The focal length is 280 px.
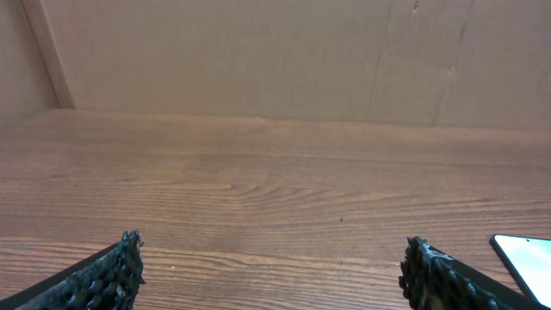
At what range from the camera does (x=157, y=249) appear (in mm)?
303

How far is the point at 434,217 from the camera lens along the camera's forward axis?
0.36 metres

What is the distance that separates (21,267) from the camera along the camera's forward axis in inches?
11.07

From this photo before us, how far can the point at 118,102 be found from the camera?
63.4 centimetres

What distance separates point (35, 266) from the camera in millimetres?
281

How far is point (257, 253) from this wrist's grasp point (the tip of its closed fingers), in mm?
219

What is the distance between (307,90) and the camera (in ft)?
1.95

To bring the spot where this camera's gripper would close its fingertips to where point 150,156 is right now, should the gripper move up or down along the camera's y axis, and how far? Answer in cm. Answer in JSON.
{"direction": "up", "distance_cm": 3.3}

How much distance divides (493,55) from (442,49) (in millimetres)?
100

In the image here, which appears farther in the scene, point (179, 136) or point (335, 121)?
point (335, 121)

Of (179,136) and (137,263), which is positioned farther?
(179,136)

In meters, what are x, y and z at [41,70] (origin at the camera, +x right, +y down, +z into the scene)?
(-0.525, -0.191, 0.619)

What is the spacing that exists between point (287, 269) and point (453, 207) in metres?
0.25

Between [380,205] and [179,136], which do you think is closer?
[380,205]

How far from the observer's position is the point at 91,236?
1.041 feet

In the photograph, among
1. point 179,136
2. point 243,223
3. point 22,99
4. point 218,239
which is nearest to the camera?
point 218,239

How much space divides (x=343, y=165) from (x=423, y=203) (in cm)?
12.9

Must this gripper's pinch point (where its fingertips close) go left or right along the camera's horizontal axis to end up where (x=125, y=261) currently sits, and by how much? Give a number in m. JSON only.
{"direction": "left", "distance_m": 0.046}

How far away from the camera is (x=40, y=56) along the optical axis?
0.61 metres

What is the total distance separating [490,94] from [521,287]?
1.460 ft

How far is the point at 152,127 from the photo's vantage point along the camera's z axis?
22.44 inches

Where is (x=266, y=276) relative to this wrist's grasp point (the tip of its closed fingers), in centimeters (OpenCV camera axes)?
(-0.9, 8.7, 18.2)

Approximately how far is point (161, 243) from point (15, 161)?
340mm

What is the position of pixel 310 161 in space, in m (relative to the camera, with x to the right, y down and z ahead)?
(0.057, 0.010, 0.470)

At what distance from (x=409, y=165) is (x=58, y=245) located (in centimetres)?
49.4

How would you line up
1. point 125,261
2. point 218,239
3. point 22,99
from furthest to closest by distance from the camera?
point 22,99, point 218,239, point 125,261

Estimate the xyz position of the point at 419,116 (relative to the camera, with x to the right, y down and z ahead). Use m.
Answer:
(0.312, -0.085, 0.606)
